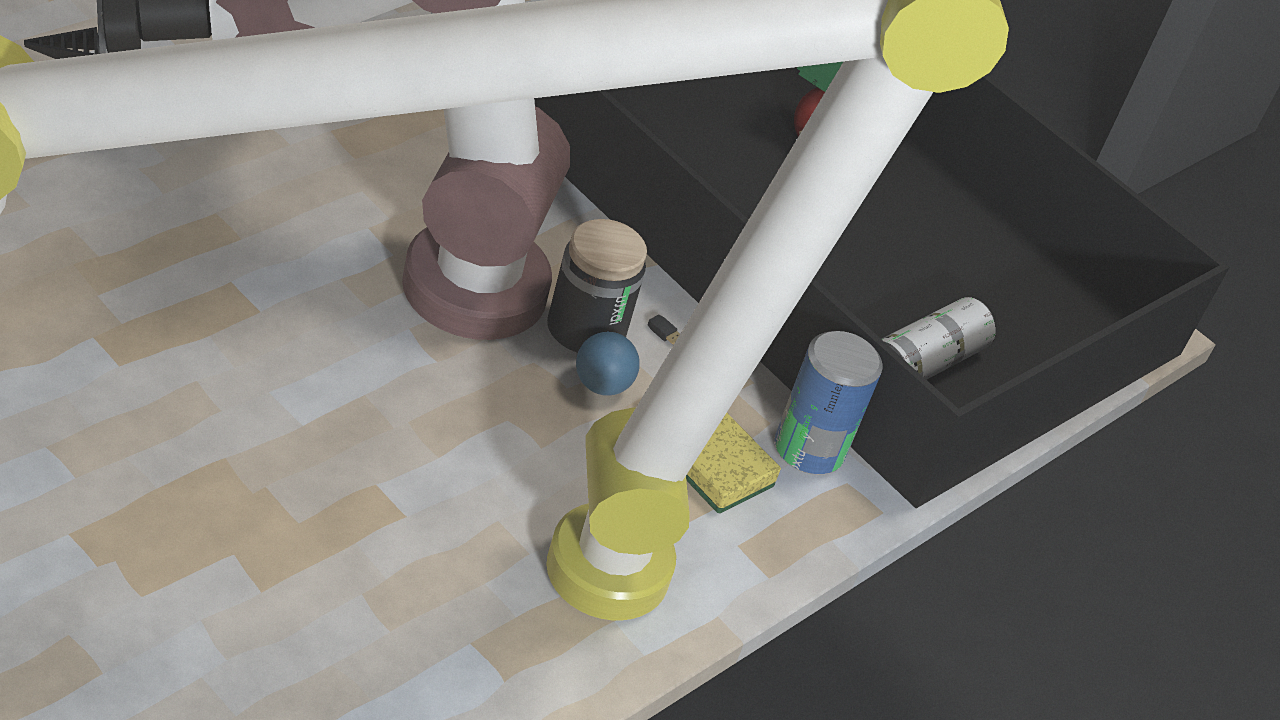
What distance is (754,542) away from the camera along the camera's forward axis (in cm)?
173.7

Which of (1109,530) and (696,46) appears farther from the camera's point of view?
(1109,530)

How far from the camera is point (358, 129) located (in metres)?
2.013

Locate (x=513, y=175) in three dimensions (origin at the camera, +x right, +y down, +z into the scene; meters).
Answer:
(-0.107, -0.157, 1.731)

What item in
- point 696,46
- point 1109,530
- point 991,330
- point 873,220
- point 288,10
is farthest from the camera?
point 1109,530

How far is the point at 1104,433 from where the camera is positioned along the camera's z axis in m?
2.894

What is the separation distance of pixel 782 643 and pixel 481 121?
1.010m

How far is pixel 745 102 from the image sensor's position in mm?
2177

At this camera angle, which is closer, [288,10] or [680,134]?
[288,10]

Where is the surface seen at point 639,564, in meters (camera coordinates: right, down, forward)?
(0.000, 0.164, 1.633)

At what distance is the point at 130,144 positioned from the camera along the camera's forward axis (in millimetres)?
1310

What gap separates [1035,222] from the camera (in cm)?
211.2

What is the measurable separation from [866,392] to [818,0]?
545 mm

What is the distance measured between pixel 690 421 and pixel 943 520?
39.4cm

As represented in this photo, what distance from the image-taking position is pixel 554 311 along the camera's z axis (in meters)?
1.842

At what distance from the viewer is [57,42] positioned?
70.77 inches

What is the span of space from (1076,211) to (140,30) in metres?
0.933
